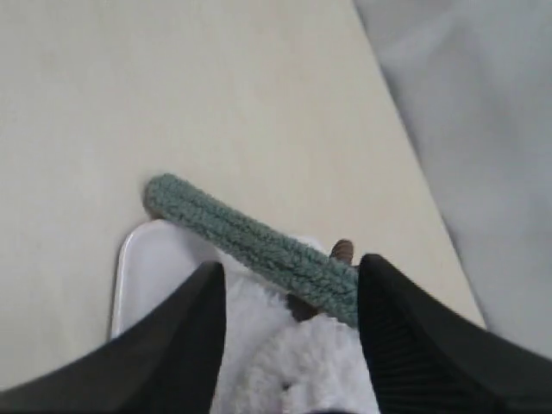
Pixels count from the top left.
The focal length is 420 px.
Input: What is the distance between the camera and point <320, 274>?
Output: 24.7 cm
Input: Roughly how far is point <320, 274> from point <373, 326> in the actual scene?
Output: 14.4 cm
Input: Depth estimate for point <479, 352>, please.
Output: 6.7 cm
Input: Need depth of point <204, 203> from the camera.
Output: 30.2 cm
Input: Which of these two is further from the camera: point <373, 326>, point <70, 39>?
Output: Point <70, 39>
Input: Not the pixel distance, the real one: how far is point <377, 185> from point <479, 352>?
Output: 43.5 cm
Input: Which is farther away in this picture, point <377, 185> or point <398, 354>?
Output: Point <377, 185>
